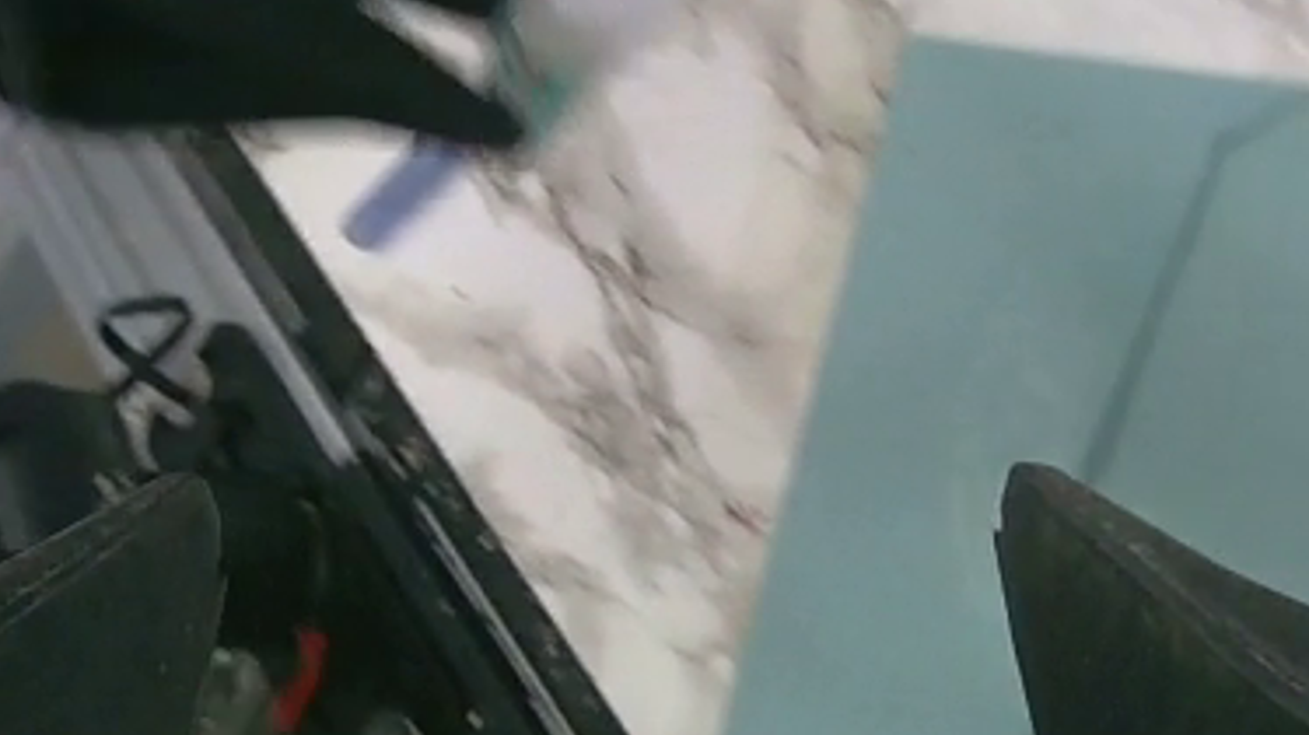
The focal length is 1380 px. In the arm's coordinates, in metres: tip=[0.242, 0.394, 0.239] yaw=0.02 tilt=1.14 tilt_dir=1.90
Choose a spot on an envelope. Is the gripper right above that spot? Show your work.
Envelope: at (1135, 278)
Where the gripper would land: (1169, 531)
Gap right in the picture ≈ -0.003 m
Gap up in the picture ≈ 0.063 m
Picture right, in the arm's axes = (cos(yaw), sin(yaw)) = (cos(0.02), sin(0.02)) = (1.000, 0.020)
Picture up, in the arm's axes = (-sin(yaw), cos(yaw)) = (-0.020, 1.000)
Move = gap right * picture right + gap up * picture up = -0.003 * (1.000, 0.020) + 0.063 * (-0.020, 1.000) = (-0.004, 0.063) m
New position = tip + move = (0.242, 0.394) + (-0.004, 0.063) = (0.238, 0.457) m
Length of the move = sqrt((-0.004)^2 + 0.063^2) = 0.063 m
Lined up (within 0.02 m)? 0.063 >= 0.02, so no
